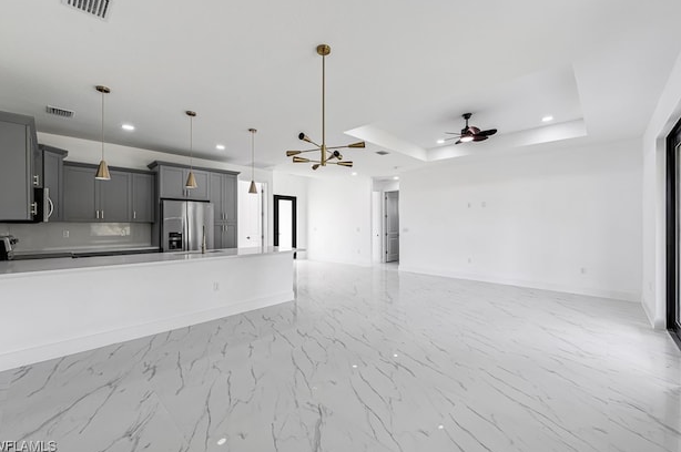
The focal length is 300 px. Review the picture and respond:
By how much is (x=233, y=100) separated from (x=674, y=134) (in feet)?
16.6

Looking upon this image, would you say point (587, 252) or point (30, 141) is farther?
point (587, 252)

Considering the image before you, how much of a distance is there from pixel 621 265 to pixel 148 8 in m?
7.09

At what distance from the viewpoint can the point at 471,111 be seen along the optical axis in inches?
177

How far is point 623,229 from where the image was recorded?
515 centimetres

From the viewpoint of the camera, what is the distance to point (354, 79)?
307 centimetres

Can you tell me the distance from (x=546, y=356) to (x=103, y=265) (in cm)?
458

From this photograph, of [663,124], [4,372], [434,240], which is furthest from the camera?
[434,240]

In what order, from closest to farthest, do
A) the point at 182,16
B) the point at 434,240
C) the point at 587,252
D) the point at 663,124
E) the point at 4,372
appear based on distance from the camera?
1. the point at 182,16
2. the point at 4,372
3. the point at 663,124
4. the point at 587,252
5. the point at 434,240

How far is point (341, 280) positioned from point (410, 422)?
4.85 meters

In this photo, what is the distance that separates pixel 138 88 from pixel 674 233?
6.32 meters

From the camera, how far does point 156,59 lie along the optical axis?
8.75 ft

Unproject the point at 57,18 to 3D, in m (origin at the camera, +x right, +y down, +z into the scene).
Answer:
(-2.02, -1.48, 2.11)

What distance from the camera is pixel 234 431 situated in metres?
1.86

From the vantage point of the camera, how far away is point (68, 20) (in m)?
2.14

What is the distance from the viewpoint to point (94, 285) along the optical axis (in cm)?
312

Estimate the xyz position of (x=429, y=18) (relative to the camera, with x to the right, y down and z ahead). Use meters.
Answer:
(0.63, -1.48, 2.16)

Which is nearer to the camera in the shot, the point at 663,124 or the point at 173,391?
the point at 173,391

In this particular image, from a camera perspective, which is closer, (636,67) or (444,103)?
(636,67)

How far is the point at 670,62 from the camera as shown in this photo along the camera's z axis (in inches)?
104

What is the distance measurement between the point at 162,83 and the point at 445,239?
21.0ft

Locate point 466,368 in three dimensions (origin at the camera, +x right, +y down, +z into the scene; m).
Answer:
(1.11, 1.26, 2.73)

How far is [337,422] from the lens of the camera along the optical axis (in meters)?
1.97
